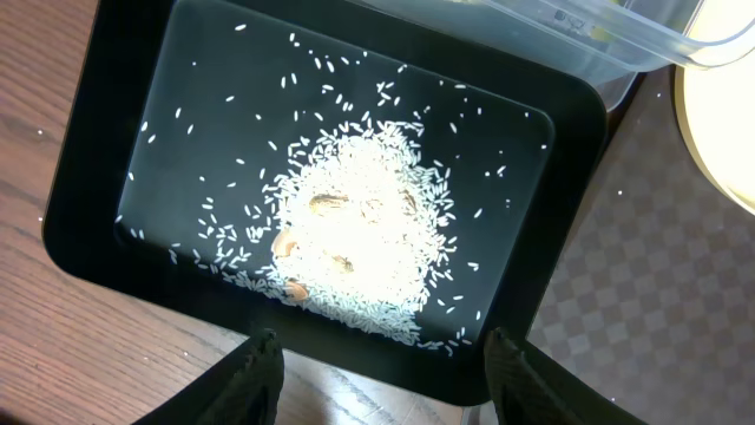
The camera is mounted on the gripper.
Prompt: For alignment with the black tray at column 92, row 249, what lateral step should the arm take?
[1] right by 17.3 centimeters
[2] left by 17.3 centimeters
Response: 2

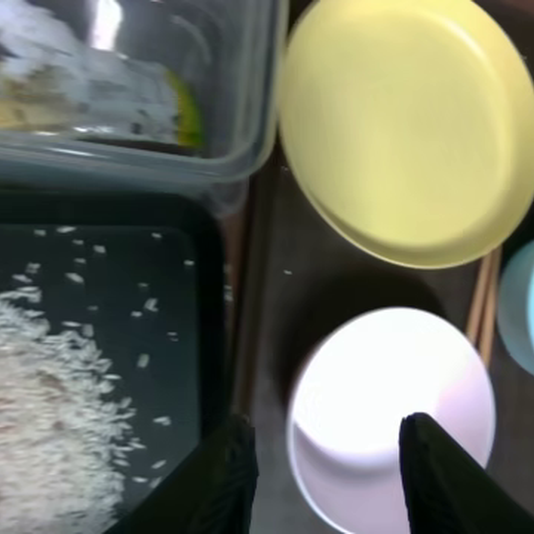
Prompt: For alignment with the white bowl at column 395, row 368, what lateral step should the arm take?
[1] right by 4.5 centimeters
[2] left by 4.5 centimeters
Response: 1

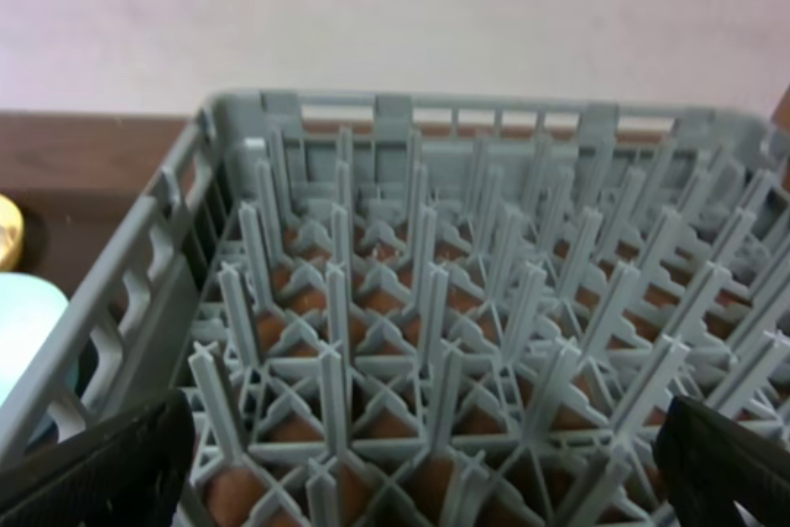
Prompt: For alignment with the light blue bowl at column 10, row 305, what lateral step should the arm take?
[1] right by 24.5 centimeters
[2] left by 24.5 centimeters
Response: 2

